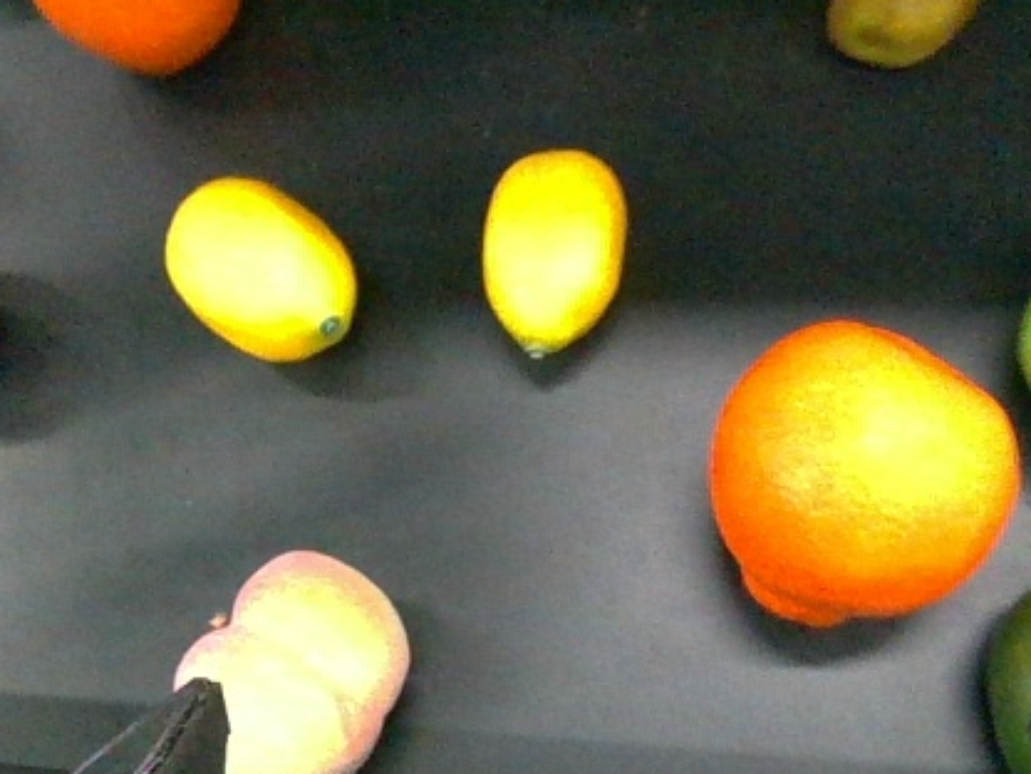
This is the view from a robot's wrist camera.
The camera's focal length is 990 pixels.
Input: Can you estimate how far the shelf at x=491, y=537 is from the lemon at x=261, y=271?
A: 2.8 in
B: 5.2 in
Output: B
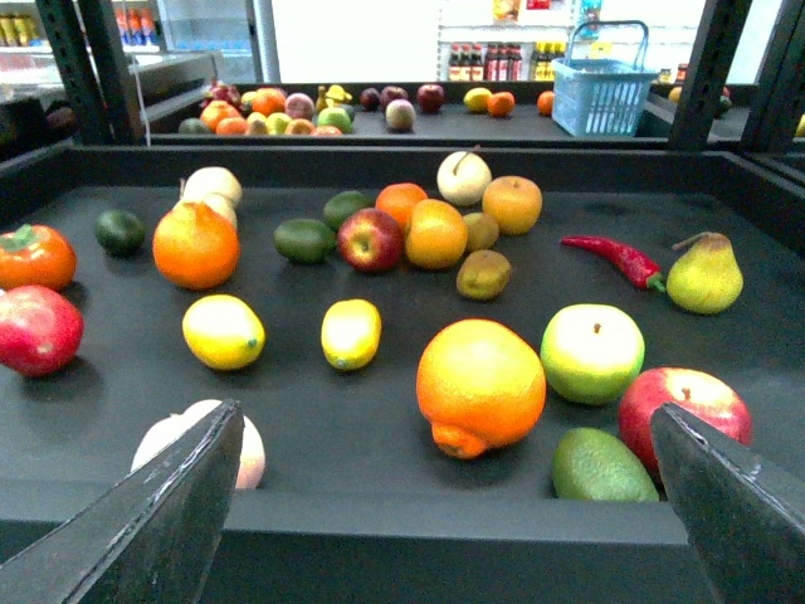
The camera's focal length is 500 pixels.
Input: Can you estimate how far the slimmer lemon at x=351, y=332 is from the black shelf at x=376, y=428?
A: 2.2 in
B: 3.9 in
Output: B
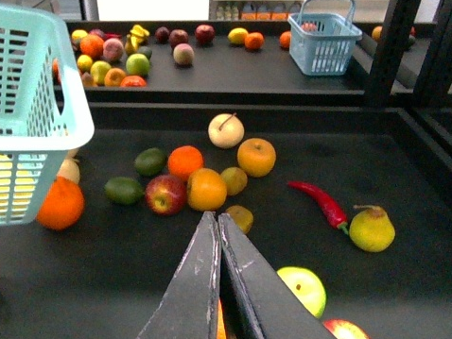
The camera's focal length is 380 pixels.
Input: Can you estimate how far the red chilli at x=328, y=205 is from the small blue basket at x=323, y=39?
A: 78.3 in
B: 32.1 in
C: 50.1 in
D: 122.3 in
Output: B
